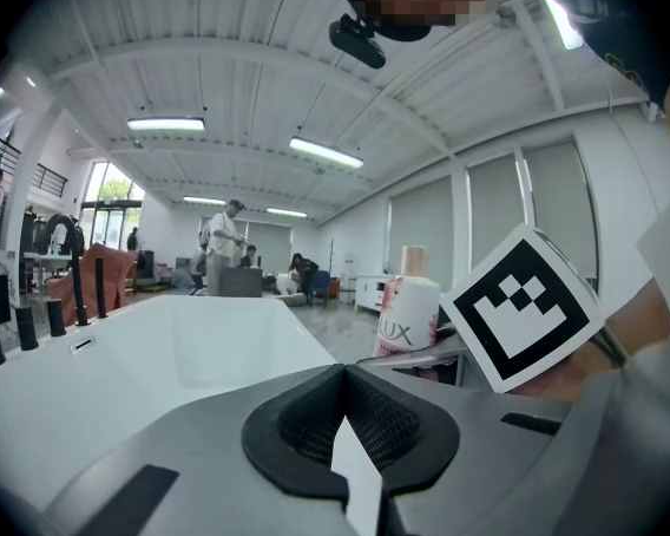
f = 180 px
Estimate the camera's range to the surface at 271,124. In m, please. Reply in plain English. I'd estimate 2.21 m.
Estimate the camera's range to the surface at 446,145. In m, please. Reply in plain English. I'd estimate 2.17 m.
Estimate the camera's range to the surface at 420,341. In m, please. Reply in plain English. I'd estimate 0.15 m.
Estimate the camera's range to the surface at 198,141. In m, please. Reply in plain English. I'd estimate 2.27 m.
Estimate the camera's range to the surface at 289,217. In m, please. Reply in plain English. I'd estimate 5.07 m.
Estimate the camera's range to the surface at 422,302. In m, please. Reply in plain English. I'd estimate 0.16 m.
